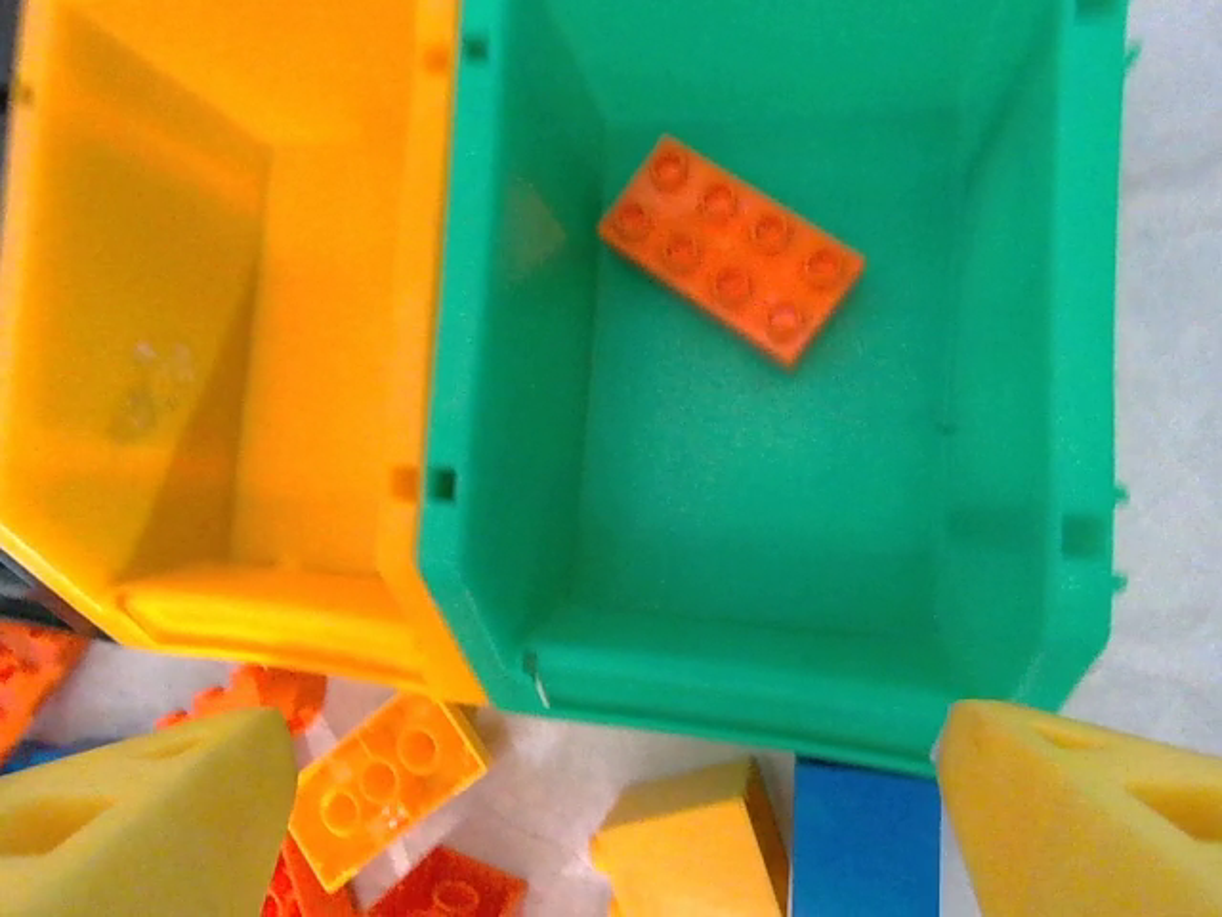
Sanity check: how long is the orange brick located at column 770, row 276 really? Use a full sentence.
The overall length of the orange brick located at column 770, row 276 works out to 2.5 inches.

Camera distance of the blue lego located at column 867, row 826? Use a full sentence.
Relative to the camera, the blue lego located at column 867, row 826 sits at a depth of 6.6 inches.

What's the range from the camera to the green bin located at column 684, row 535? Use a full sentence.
In camera coordinates, the green bin located at column 684, row 535 has a depth of 8.3 inches.

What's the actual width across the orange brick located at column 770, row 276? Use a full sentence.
A grasp on the orange brick located at column 770, row 276 requires a jaw opening of about 1.3 inches.

